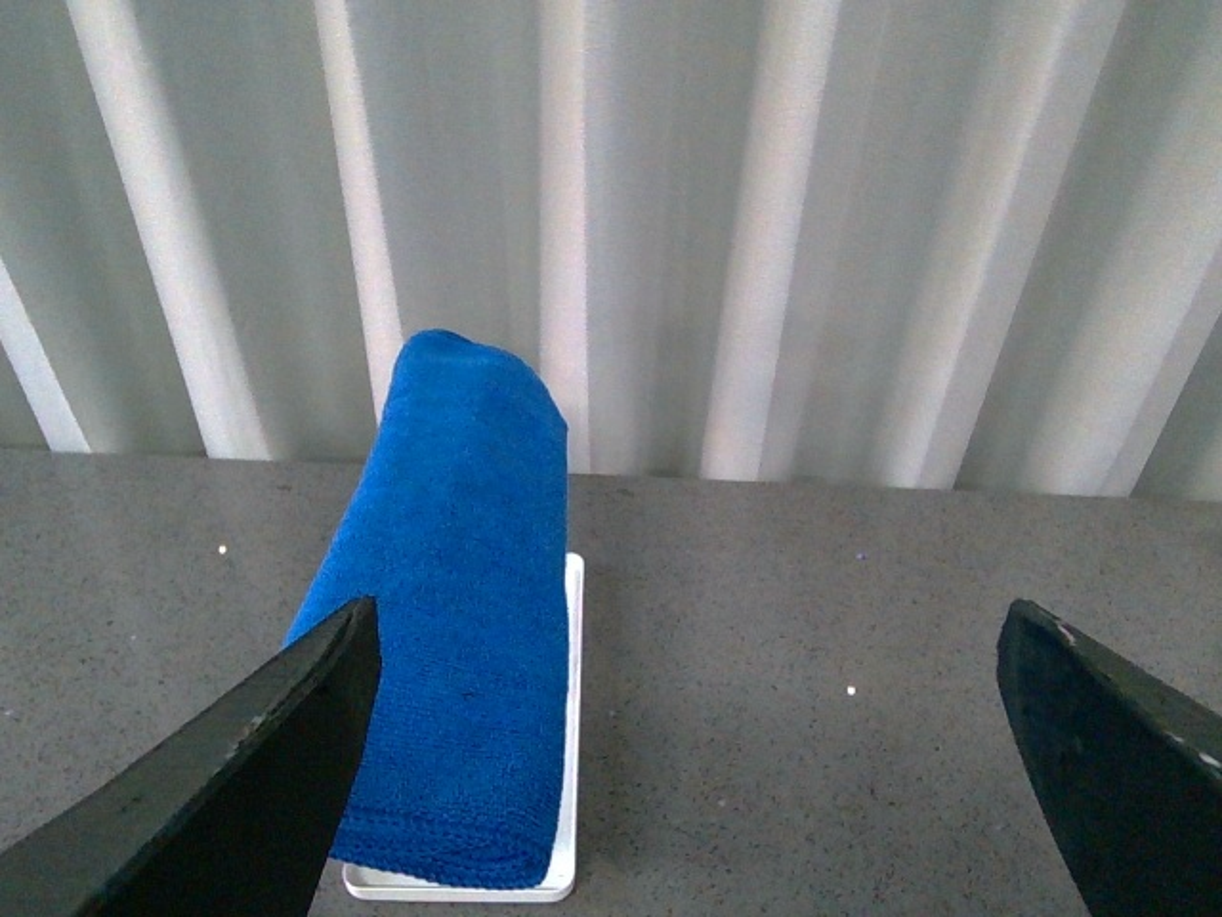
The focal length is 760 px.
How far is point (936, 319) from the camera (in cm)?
60.7
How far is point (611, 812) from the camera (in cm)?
39.6
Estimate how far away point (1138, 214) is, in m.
0.564
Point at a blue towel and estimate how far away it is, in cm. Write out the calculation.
Position in the image: (451, 530)
Edges: (304, 603), (565, 613)
Apparent size = √((565 − 304)² + (613 − 603)²) = 261 px
Physical size ≈ 9.8 cm
Depth = focal length × physical size ÷ apparent size = 760 × 9.8 ÷ 261 = 28.5 cm
